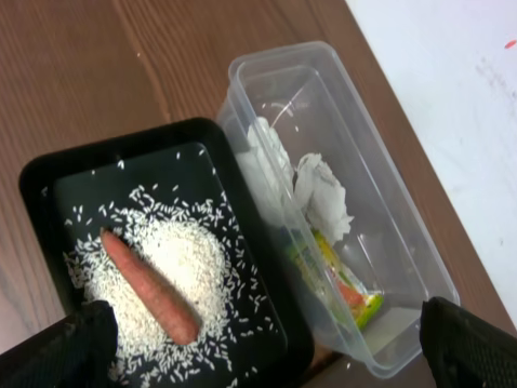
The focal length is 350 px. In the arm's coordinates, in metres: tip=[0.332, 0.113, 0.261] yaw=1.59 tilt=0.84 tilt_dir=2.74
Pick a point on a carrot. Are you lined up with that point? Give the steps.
Carrot: at (168, 307)
Going straight down, the gripper lands at: (146, 303)
Error right in the image ≈ 0.018 m
Error up in the image ≈ -0.003 m
Image right, in the arm's axes = (cos(yaw), sin(yaw)) = (cos(1.59), sin(1.59)) = (-0.019, 1.000)
Image up, in the arm's axes = (-sin(yaw), cos(yaw)) = (-1.000, -0.019)
Move = error right × image right + error up × image up = 0.018 × (-0.019, 1.000) + (-0.003) × (-1.000, -0.019) = (0.003, 0.018) m
New position = tip + move = (0.332, 0.113) + (0.003, 0.018) = (0.335, 0.131) m
Distance to move = √(0.003² + 0.018²) = 0.018 m
Lined up (within 0.02 m)? 0.018 < 0.02, so yes
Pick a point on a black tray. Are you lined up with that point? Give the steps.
Black tray: at (71, 177)
Going straight down, the gripper lands at: (146, 303)
Error right in the image ≈ -0.077 m
Error up in the image ≈ 0.113 m
Image right, in the arm's axes = (cos(yaw), sin(yaw)) = (cos(1.59), sin(1.59)) = (-0.019, 1.000)
Image up, in the arm's axes = (-sin(yaw), cos(yaw)) = (-1.000, -0.019)
Move = error right × image right + error up × image up = -0.077 × (-0.019, 1.000) + 0.113 × (-1.000, -0.019) = (-0.112, -0.079) m
New position = tip + move = (0.332, 0.113) + (-0.112, -0.079) = (0.220, 0.034) m
Distance to move = √((-0.112)² + (-0.079)²) = 0.137 m
Lined up (within 0.02 m)? 0.137 ≥ 0.02, so no
